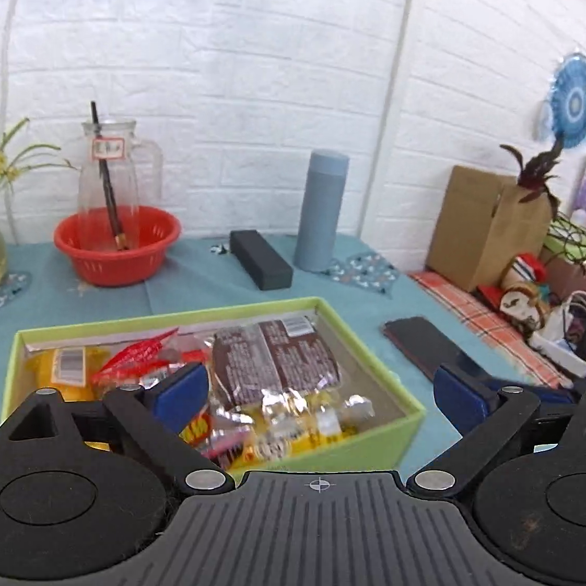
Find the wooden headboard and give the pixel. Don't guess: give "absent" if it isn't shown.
absent
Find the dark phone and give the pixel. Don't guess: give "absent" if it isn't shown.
(421,340)
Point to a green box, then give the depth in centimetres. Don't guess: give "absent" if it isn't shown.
(387,377), 28.8 cm
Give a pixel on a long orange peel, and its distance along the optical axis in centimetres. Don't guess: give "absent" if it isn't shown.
absent
